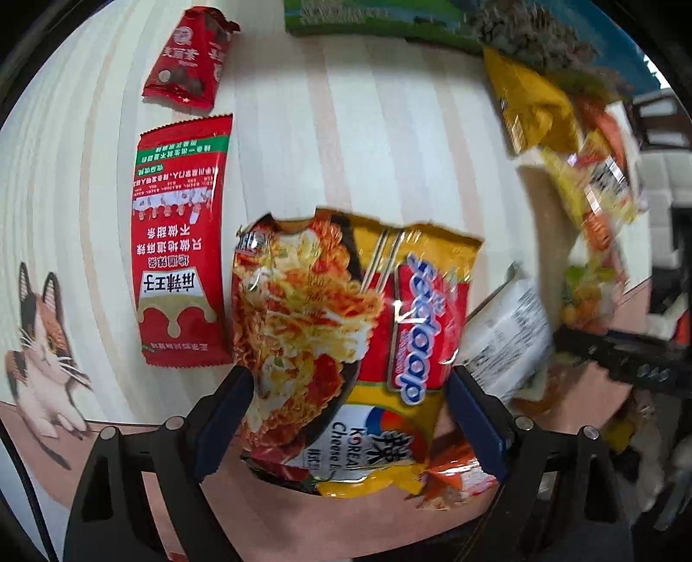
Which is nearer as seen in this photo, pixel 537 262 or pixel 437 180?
pixel 437 180

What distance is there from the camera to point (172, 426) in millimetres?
65

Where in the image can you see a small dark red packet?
[188, 56]

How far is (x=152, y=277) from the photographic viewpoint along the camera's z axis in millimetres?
158

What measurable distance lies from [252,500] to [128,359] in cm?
19.5

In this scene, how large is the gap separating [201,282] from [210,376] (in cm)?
7.5

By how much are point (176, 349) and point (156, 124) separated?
0.182 metres

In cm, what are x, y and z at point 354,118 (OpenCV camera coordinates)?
(0.6, -12.3, 15.8)

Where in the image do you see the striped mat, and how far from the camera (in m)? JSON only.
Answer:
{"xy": [368, 143], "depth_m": 0.164}

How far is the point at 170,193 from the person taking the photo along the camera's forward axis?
150 millimetres

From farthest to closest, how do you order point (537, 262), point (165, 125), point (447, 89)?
point (537, 262), point (447, 89), point (165, 125)

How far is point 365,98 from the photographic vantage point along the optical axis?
0.513 feet

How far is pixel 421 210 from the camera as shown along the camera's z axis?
0.183 metres

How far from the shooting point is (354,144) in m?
0.163

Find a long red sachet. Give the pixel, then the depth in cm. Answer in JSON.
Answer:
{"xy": [182, 242], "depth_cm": 15.9}

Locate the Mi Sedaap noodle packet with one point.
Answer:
(346, 342)

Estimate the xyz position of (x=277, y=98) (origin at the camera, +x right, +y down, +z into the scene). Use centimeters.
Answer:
(-5.0, -14.0, 15.0)

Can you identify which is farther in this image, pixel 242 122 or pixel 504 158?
pixel 504 158

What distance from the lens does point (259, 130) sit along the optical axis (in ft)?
0.503

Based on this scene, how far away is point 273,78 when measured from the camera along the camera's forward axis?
0.146 meters

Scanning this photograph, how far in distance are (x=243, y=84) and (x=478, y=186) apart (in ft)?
0.665
